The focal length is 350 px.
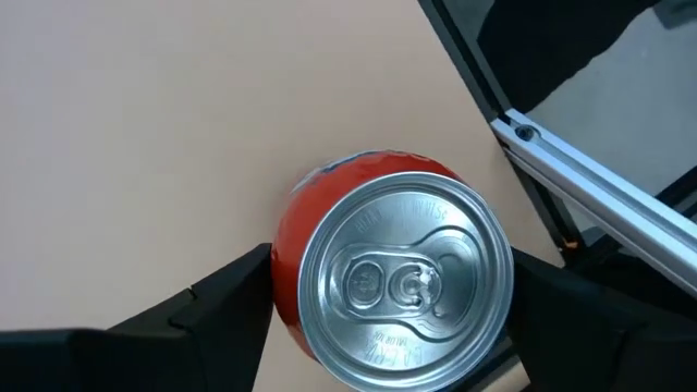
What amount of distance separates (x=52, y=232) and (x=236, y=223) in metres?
0.091

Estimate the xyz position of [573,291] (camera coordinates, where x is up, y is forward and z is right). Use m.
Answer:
(-0.019, 0.073, 0.046)

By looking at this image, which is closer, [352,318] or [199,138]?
[352,318]

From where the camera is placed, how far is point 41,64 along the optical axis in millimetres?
172

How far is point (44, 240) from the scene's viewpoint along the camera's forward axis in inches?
6.99

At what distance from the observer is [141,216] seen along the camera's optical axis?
18.4 cm

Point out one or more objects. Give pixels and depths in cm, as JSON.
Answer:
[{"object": "upright red can", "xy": [398, 277], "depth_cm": 8.6}]

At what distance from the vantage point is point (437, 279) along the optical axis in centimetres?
8.7

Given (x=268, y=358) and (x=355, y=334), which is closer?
(x=355, y=334)

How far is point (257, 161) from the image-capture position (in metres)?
0.192

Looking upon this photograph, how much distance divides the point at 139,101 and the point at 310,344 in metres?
0.164

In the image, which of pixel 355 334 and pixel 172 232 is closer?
pixel 355 334

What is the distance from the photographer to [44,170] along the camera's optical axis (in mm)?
175

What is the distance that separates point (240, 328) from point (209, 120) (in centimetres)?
13.9

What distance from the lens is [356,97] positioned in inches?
7.79

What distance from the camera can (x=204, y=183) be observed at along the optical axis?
0.188 m

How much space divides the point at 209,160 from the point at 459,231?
14.6cm

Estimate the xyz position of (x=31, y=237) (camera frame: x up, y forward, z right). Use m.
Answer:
(-0.019, 0.176, -0.162)
